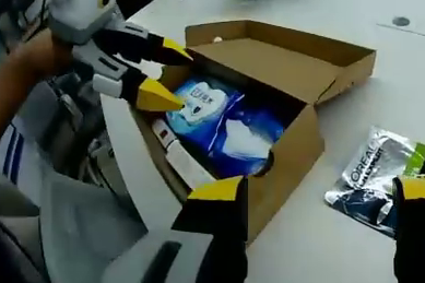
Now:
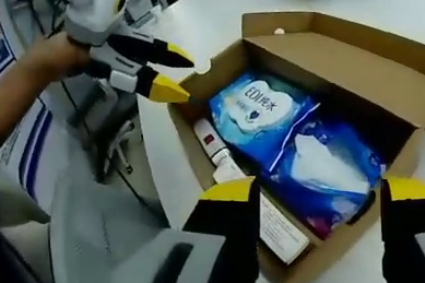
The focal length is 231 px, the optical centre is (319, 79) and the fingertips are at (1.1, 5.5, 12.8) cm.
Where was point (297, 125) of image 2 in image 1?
[227, 113]
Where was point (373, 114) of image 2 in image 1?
[283, 98]
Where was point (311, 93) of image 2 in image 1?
[239, 87]
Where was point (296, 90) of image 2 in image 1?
[228, 86]
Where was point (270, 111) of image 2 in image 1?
[208, 105]
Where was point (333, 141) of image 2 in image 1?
[254, 122]
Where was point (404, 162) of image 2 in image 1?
[306, 135]
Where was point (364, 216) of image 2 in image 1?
[269, 173]
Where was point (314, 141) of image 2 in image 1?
[240, 124]
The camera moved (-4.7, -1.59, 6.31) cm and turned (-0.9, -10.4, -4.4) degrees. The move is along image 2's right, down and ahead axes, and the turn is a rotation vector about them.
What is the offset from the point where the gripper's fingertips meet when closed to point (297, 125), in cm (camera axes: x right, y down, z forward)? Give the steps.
Same point in image 1: (227, 113)
Lens distortion: too large to triangulate
Depth by eye ≈ 23.6 cm
Right of the camera = (x - centre x) · depth / focal length = (297 - 319) · 23.6 / 231 = -2.2 cm
Down from the camera = (y - centre y) · depth / focal length = (125 - 79) · 23.6 / 231 = 4.7 cm
From the fingertips = (right, down, depth) - fingertips = (-2.2, 4.7, 23.6) - (1.1, 5.5, 12.8) = (-3.3, -0.8, 10.8) cm
Between the fingers? no
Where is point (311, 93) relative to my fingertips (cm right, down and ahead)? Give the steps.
Same point in image 1: (239, 87)
Lens distortion: too large to triangulate
Depth by eye ≈ 26.4 cm
Right of the camera = (x - centre x) · depth / focal length = (311 - 319) · 26.4 / 231 = -0.9 cm
Down from the camera = (y - centre y) · depth / focal length = (93 - 79) · 26.4 / 231 = 1.6 cm
From the fingertips = (right, down, depth) - fingertips = (-0.9, 1.6, 26.4) - (1.1, 5.5, 12.8) = (-2.0, -3.9, 13.6) cm
Between the fingers? no
